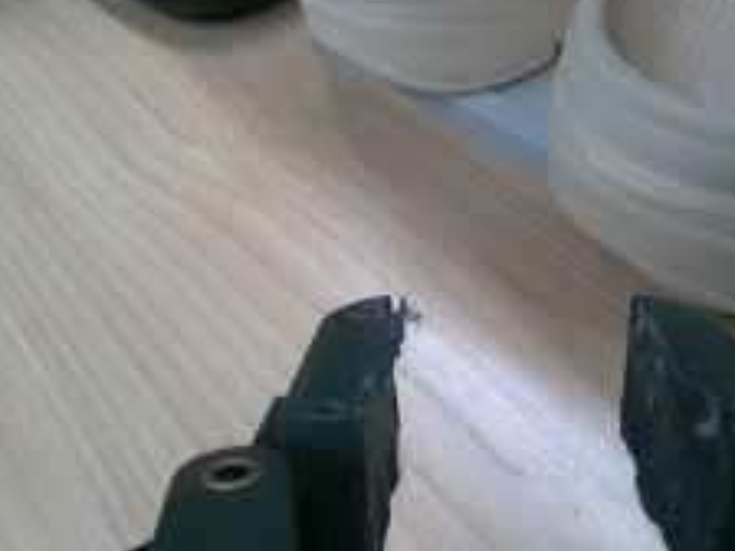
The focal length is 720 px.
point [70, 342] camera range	21.2 cm
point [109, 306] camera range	21.6 cm
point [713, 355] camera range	8.0 cm
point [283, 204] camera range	22.2 cm
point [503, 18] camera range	19.3 cm
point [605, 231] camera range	14.9 cm
